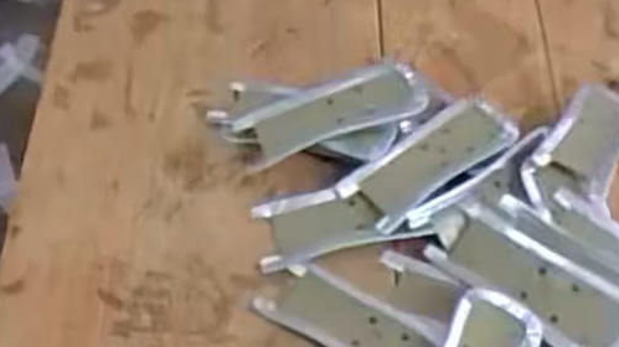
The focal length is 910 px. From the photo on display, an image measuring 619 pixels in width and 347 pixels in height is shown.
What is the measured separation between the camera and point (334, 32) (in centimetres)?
66.7

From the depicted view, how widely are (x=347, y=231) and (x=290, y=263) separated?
0.132ft

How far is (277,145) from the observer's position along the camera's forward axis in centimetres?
57.6

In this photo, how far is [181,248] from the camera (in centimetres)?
54.4

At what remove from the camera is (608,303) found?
51.4 cm

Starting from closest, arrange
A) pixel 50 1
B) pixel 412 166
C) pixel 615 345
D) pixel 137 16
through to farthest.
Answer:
1. pixel 615 345
2. pixel 412 166
3. pixel 137 16
4. pixel 50 1

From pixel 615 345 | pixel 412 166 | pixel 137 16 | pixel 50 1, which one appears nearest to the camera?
pixel 615 345

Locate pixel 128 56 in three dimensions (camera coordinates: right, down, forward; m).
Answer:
(-0.125, -0.081, 0.621)

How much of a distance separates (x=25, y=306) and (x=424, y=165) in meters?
0.255

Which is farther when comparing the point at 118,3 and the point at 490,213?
the point at 118,3

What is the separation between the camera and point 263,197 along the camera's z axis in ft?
1.865

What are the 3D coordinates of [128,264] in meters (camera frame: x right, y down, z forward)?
(-0.107, 0.054, 0.536)

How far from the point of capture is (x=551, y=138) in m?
0.575

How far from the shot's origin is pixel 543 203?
56.0cm

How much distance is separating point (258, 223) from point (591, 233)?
0.196 m

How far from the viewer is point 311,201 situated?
1.863 feet

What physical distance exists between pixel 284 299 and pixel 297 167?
8.8cm

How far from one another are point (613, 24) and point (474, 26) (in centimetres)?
10.2

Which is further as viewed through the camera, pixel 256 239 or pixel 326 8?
pixel 326 8

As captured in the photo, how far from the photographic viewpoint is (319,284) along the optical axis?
0.540 meters

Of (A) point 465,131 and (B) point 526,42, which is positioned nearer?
(A) point 465,131

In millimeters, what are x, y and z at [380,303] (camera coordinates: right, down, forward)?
(40, 75, 531)
